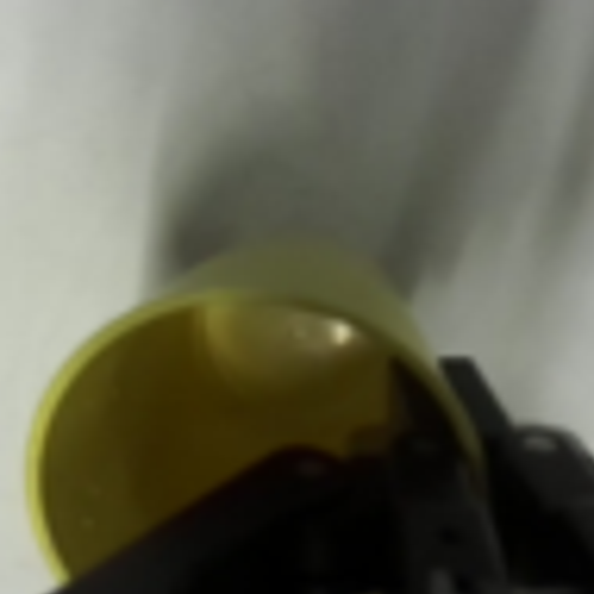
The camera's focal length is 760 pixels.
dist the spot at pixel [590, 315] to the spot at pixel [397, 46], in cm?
9.5
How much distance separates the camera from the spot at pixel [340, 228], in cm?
20.8
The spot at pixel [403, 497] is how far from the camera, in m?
0.098
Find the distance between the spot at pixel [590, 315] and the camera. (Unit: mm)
218
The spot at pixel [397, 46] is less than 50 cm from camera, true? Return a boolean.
true
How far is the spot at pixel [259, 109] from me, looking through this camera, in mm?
198
